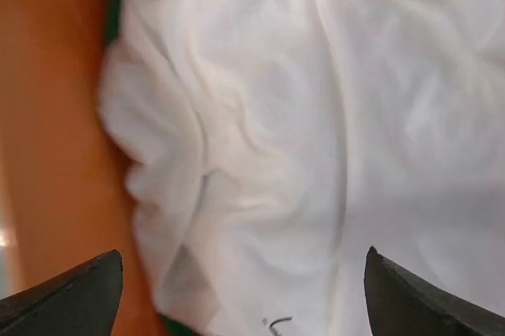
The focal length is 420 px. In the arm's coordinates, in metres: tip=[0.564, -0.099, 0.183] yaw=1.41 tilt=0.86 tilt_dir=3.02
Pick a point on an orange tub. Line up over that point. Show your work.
Orange tub: at (34, 9)
Going straight down, the gripper lands at: (253, 246)
Offset right in the image ≈ -0.091 m
Offset up in the image ≈ 0.105 m
Image right, in the arm's axes = (cos(yaw), sin(yaw)) = (cos(1.41), sin(1.41)) = (0.160, 0.987)
Image up, in the arm's axes = (-sin(yaw), cos(yaw)) = (-0.987, 0.160)
Move = offset right × image right + offset up × image up = -0.091 × (0.160, 0.987) + 0.105 × (-0.987, 0.160) = (-0.118, -0.073) m
Goal = tip + move = (0.564, -0.099) + (-0.118, -0.073) = (0.446, -0.172) m
Length of the move = √((-0.118)² + (-0.073)²) = 0.139 m
Lined up before the move (within 0.02 m)? 0.139 ≥ 0.02, so no
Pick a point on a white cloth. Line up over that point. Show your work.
White cloth: at (312, 110)
Going straight down, the gripper lands at: (253, 246)
Offset right in the image ≈ 0.029 m
Offset up in the image ≈ 0.065 m
Image right, in the arm's axes = (cos(yaw), sin(yaw)) = (cos(1.41), sin(1.41)) = (0.160, 0.987)
Image up, in the arm's axes = (-sin(yaw), cos(yaw)) = (-0.987, 0.160)
Move = offset right × image right + offset up × image up = 0.029 × (0.160, 0.987) + 0.065 × (-0.987, 0.160) = (-0.060, 0.039) m
Goal = tip + move = (0.564, -0.099) + (-0.060, 0.039) = (0.504, -0.060) m
Length of the move = √((-0.060)² + 0.039²) = 0.072 m
Lined up before the move (within 0.02 m)? 0.072 ≥ 0.02, so no
